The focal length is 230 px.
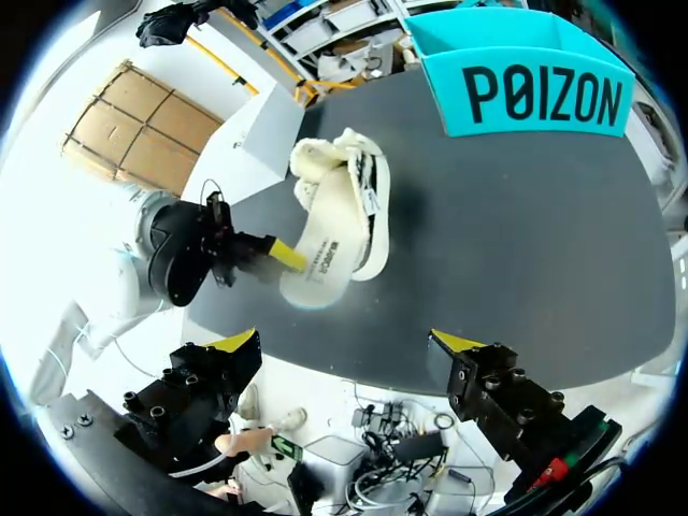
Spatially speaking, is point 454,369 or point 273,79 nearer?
point 454,369

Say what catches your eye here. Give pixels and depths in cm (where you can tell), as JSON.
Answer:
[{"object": "insole", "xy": [323, 263], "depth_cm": 23.2}, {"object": "shoe", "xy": [350, 178]}]

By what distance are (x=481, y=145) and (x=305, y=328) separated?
402 millimetres

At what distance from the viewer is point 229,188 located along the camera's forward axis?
0.542 metres

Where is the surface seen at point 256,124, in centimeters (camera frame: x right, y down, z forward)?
(-20.6, -30.3, 43.3)

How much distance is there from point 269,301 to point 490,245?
37.5cm

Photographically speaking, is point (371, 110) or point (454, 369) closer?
point (454, 369)

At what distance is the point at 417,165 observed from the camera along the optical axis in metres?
0.330

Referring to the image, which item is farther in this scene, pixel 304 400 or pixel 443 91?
pixel 304 400

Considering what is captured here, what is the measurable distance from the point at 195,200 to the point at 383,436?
114.4cm

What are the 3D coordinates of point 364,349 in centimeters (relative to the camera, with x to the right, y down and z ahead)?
(2.5, 12.5, 28.2)

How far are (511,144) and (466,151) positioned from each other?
80mm

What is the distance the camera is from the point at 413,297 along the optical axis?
0.896 ft

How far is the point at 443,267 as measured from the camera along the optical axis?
0.867ft

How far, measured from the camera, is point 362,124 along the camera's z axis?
1.423ft

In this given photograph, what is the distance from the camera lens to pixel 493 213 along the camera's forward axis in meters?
0.246

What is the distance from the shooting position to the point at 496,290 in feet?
0.721

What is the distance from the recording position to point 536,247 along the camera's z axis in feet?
0.667
